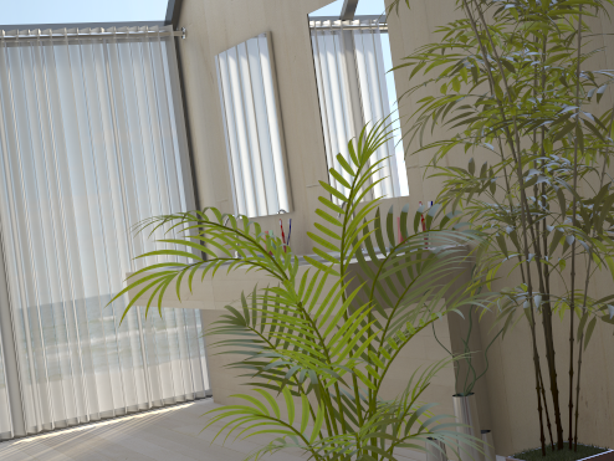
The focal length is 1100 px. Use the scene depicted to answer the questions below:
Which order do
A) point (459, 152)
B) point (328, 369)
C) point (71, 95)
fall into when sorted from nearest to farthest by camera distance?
1. point (328, 369)
2. point (459, 152)
3. point (71, 95)

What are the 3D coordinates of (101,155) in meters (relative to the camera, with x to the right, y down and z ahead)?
(-1.10, -0.40, 5.97)

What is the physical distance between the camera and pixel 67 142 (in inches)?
233

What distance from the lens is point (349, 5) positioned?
455 cm

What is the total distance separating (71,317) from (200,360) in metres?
0.75

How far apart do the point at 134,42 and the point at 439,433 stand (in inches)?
162

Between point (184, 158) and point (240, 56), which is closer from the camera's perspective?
point (240, 56)

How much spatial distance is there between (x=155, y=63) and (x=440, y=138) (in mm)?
2533

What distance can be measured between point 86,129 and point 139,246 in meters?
0.69

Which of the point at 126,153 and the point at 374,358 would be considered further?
the point at 126,153

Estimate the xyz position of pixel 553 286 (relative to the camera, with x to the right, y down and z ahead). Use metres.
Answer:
(0.81, 0.18, 3.60)

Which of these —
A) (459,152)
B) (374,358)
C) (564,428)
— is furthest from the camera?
(459,152)

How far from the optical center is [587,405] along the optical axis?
139 inches

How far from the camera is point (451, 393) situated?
3.98 metres

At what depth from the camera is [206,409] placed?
19.4ft

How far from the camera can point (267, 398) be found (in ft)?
7.62

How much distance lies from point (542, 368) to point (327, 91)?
1702 millimetres

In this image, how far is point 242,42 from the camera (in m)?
5.47

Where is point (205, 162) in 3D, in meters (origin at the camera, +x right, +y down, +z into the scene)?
(-0.56, -0.38, 6.15)

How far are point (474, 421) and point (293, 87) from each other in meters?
2.02

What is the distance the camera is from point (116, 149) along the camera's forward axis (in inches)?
236

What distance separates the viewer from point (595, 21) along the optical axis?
128 inches

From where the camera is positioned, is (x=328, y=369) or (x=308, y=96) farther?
(x=308, y=96)
